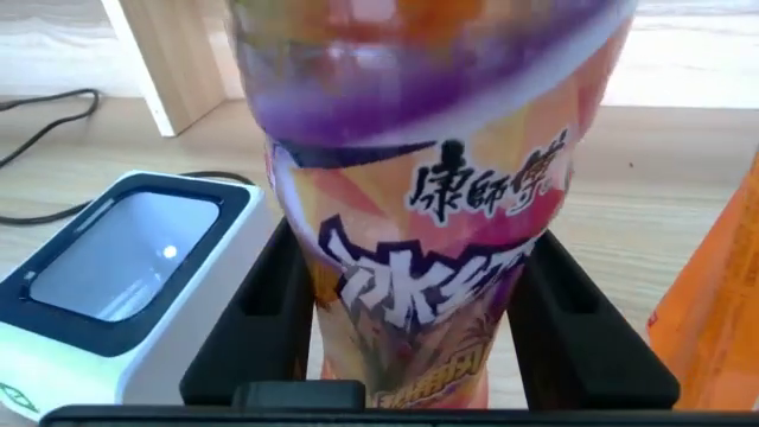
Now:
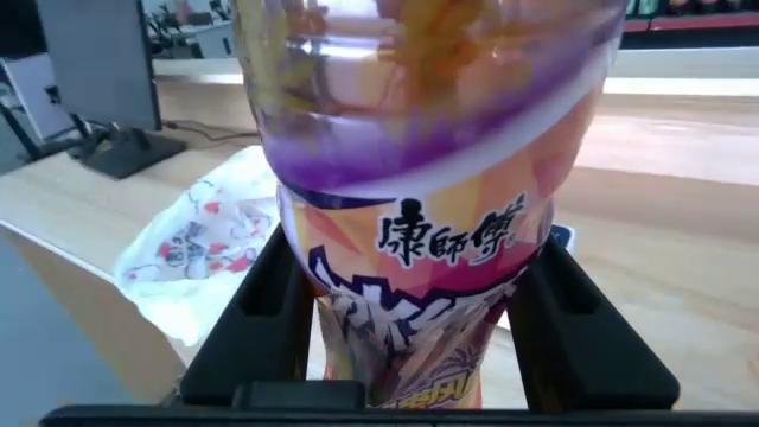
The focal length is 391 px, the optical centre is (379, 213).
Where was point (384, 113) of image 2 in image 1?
moved
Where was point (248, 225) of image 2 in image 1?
out of view
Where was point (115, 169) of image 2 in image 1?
out of view
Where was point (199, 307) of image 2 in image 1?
out of view
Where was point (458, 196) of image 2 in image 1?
moved
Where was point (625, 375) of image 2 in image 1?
on the gripper
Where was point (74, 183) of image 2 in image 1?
out of view
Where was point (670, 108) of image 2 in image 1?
out of view
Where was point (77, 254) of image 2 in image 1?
out of view
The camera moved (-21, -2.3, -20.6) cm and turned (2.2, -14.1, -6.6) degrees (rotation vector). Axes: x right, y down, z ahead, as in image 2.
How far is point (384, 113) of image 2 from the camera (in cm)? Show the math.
Same point in image 1: it moved, so can't triangulate
Depth by eye ≈ 5.8 cm
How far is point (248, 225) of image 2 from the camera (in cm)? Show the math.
Same point in image 1: out of view, so can't triangulate
Depth by eye ≈ 60.9 cm
